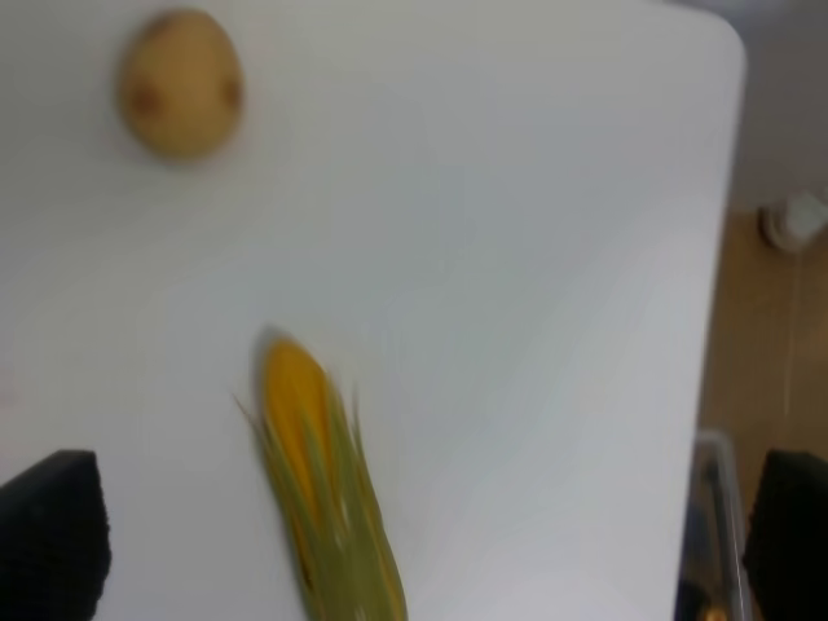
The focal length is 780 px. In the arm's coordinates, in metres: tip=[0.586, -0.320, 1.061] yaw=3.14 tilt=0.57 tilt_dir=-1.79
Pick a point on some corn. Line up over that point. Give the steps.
Corn: at (324, 490)
Where the gripper would land: (346, 464)
Error right in the picture ≈ -0.011 m
Error up in the picture ≈ -0.012 m
Picture right, in the arm's axes = (cos(yaw), sin(yaw)) = (cos(3.14), sin(3.14)) = (-1.000, 0.002)
Picture up, in the arm's axes = (-sin(yaw), cos(yaw)) = (-0.002, -1.000)
Move = error right × picture right + error up × picture up = -0.011 × (-1.000, 0.002) + (-0.012) × (-0.002, -1.000) = (0.011, 0.012) m
Target = tip + move = (0.586, -0.320) + (0.011, 0.012) = (0.597, -0.308) m
Distance to move = √(0.011² + 0.012²) = 0.016 m
Lined up to begin with (within 0.02 m)? 0.016 < 0.02, so yes
